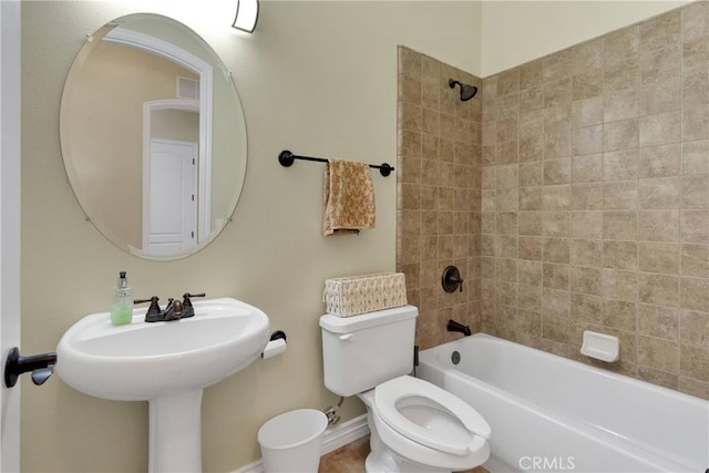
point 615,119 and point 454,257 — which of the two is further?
point 454,257

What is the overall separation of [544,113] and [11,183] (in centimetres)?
237

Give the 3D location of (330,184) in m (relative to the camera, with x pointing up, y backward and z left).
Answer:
(0.25, -1.68, 0.11)

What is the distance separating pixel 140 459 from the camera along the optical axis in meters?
1.29

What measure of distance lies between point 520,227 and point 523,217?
0.07 meters

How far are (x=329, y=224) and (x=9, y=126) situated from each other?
1.26 metres

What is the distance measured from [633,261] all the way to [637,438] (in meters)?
0.82

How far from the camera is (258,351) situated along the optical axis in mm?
1147

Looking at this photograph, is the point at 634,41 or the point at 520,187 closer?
the point at 634,41

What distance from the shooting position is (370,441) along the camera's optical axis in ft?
5.85

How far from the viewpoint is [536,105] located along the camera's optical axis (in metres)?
2.13

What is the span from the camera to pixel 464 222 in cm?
233

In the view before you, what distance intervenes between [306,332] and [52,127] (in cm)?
124

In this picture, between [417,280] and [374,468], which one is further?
[417,280]

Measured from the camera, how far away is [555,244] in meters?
2.05

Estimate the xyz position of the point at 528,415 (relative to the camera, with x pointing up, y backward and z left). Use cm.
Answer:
(-74, -145, -72)

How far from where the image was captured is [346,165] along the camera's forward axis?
5.65 feet

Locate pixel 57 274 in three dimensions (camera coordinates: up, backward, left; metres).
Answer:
(-0.12, -1.15, 0.97)

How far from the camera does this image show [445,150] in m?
2.20

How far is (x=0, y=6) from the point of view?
44 centimetres

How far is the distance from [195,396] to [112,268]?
533 millimetres

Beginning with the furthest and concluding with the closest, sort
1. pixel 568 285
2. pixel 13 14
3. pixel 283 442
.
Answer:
1. pixel 568 285
2. pixel 283 442
3. pixel 13 14

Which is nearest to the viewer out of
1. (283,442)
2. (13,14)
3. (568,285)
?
(13,14)
